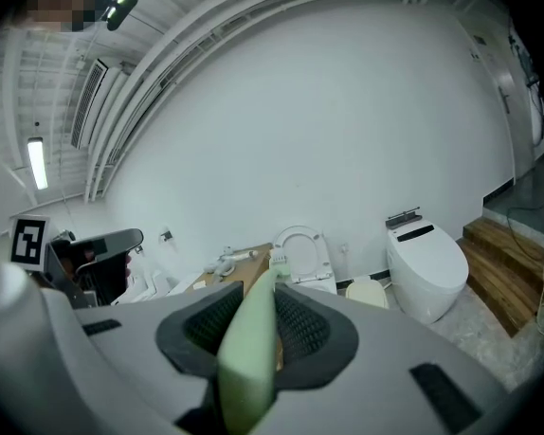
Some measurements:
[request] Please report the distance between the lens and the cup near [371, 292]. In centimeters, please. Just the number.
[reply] No cup visible.
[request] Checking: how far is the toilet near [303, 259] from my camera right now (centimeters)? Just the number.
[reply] 96.4
